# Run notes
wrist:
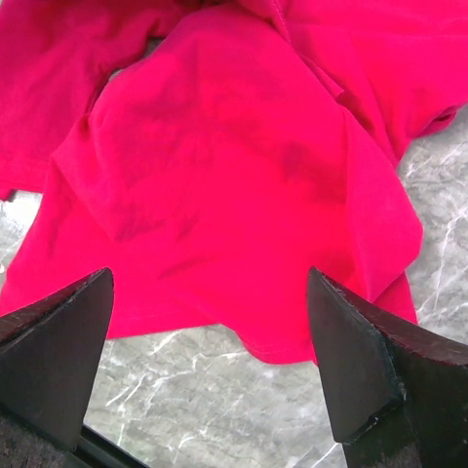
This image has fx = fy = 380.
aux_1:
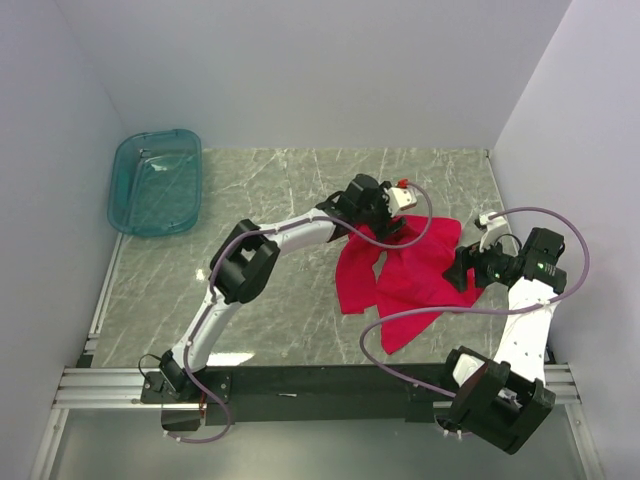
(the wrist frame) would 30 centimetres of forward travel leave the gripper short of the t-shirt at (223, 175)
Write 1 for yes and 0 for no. 0
